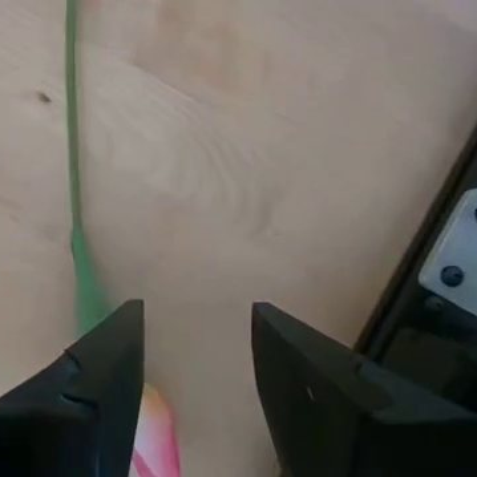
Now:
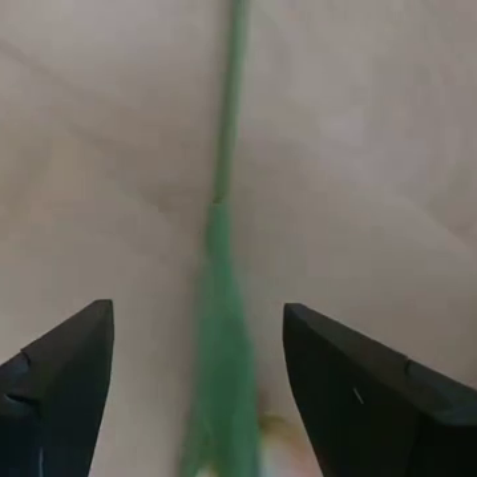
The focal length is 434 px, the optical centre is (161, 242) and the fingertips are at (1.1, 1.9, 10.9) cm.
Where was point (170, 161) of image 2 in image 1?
[45, 207]
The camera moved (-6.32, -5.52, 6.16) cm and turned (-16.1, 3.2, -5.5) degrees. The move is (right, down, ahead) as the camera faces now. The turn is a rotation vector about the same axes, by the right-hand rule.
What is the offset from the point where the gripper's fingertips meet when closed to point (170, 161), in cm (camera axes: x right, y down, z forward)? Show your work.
Match in image 1: (45, 207)
Lens distortion: small
Without the rotation = (45, 207) rotated by (16.1, -3.2, 5.5) degrees = (20, 63)
Disparity in x = 20 - 170 = -150 px
Pixels from centre = 20 - 161 = -141 px
Depth = (focal length × move right - pixels from centre × move ahead) / disparity = (434 × (-6.32) - (-141) × 6.16) / (-150) = (-2742.88 - (-868.56)) / (-150) = -1874.32 / (-150) = 12.5 cm
Right of the camera = (x - centre x) × depth / focal length = (170 - 161) × 12.5 / 434 = 0.3 cm
Down from the camera = (y - centre y) × depth / focal length = (161 - 242) × 12.5 / 434 = -2.3 cm
From the fingertips = (right, down, depth) - fingertips = (0.3, -2.3, 12.5) - (1.1, 1.9, 10.9) = (-0.8, -4.2, 1.6) cm
Would the fingertips close on that exact spot? no
